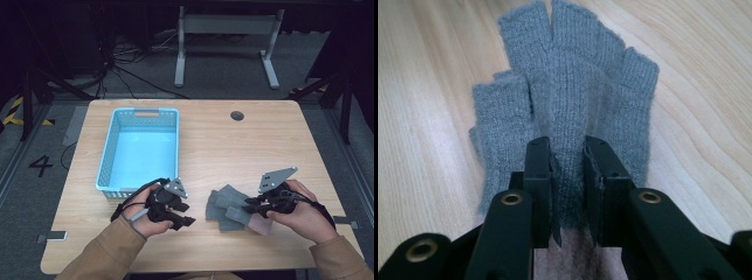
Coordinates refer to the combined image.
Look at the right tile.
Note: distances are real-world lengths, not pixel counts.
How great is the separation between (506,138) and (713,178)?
0.444 ft

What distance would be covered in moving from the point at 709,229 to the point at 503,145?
13.3 centimetres

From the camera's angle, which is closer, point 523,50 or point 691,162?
point 523,50

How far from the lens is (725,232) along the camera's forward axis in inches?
6.27

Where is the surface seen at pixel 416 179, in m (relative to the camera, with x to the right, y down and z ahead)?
(-0.100, 0.027, 0.161)

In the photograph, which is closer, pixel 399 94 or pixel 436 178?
pixel 436 178

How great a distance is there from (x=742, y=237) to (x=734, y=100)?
0.163 metres

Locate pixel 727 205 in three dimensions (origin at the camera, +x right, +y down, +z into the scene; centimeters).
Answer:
(10.0, 4.1, 16.5)

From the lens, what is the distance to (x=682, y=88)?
19.3cm

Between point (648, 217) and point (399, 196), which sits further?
point (399, 196)

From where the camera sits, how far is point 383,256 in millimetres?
144

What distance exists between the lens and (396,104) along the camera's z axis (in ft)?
0.589

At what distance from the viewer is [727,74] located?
0.653 ft

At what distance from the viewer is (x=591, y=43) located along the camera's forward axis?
12.8cm

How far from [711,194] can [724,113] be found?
60mm

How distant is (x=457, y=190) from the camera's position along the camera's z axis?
160mm

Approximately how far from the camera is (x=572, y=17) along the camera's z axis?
130 millimetres
